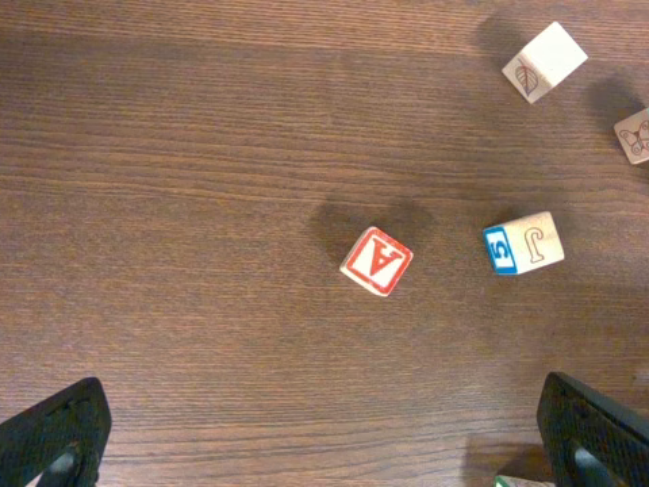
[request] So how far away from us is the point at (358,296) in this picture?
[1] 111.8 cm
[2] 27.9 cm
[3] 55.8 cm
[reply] [2] 27.9 cm
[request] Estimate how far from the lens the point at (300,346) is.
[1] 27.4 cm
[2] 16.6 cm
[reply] [1] 27.4 cm
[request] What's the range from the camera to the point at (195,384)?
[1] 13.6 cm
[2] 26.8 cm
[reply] [2] 26.8 cm
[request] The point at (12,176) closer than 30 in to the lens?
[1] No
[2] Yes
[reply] [2] Yes
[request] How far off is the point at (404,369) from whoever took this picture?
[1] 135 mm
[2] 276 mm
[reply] [2] 276 mm
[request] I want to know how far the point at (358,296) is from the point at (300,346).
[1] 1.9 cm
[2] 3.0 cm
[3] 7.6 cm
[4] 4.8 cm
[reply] [4] 4.8 cm
